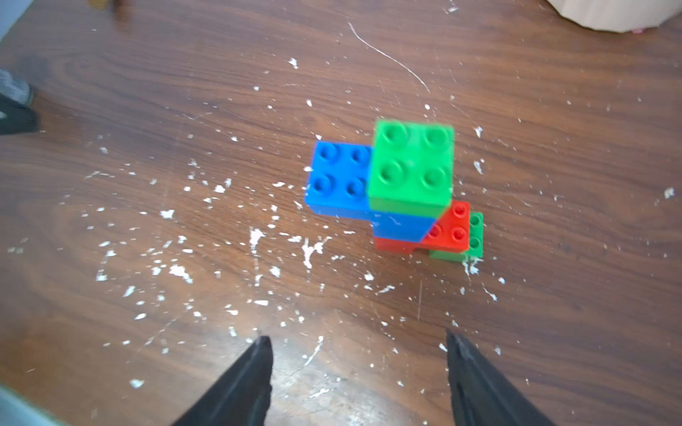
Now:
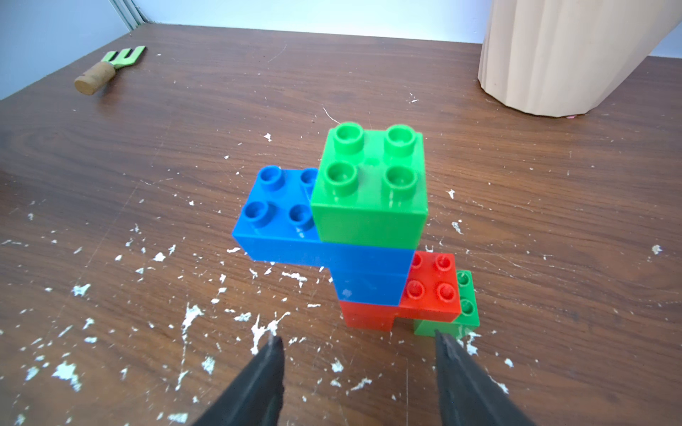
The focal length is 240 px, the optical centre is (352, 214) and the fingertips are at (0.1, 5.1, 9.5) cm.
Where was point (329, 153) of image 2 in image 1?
[380, 150]
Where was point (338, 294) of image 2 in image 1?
[375, 232]
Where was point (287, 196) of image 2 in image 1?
[342, 170]
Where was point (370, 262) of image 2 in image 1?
[401, 225]
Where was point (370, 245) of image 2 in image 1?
[405, 214]
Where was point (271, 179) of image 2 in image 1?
[329, 157]
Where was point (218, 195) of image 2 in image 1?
[256, 131]
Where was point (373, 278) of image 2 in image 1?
[403, 228]
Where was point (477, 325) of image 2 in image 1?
[480, 256]
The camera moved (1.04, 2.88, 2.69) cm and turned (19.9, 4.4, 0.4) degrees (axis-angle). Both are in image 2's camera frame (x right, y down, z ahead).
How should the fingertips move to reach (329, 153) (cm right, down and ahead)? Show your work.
Match in image 1: (380, 150)
Lens distortion: small
With the camera's turn undone = (380, 150) rotated by (-19.9, -4.4, -0.4) degrees = (361, 235)
Parallax in y = 235 - 153 = 82 px
Pixels from centre = 235 - 214 = 21 px
Depth = (focal length × move down - pixels from centre × move ahead) / parallax = (240 × 2.88 - 21 × 2.69) / 82 = (691.2 - 56.49) / 82 = 634.71 / 82 = 7.7 cm
Right of the camera = (x - centre x) × depth / focal length = (329 - 352) × 7.7 / 240 = -0.7 cm
Down from the camera = (y - centre y) × depth / focal length = (153 - 214) × 7.7 / 240 = -2.0 cm
Offset = (right, down, depth) - fingertips = (-0.7, -2.0, 7.7) - (0.1, 5.1, 9.5) = (-0.8, -7.1, -1.8) cm
Between the fingers? no
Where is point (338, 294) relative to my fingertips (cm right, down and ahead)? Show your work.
Match in image 1: (375, 232)
Lens distortion: small, but non-square pixels can throw off triangulation
Depth by eye ≈ 12.1 cm
Right of the camera ≈ -0.7 cm
Down from the camera ≈ 3.7 cm
Offset = (right, down, depth) - fingertips = (-0.7, 3.7, 12.1) - (0.1, 5.1, 9.5) = (-0.8, -1.4, 2.6) cm
Between the fingers? no
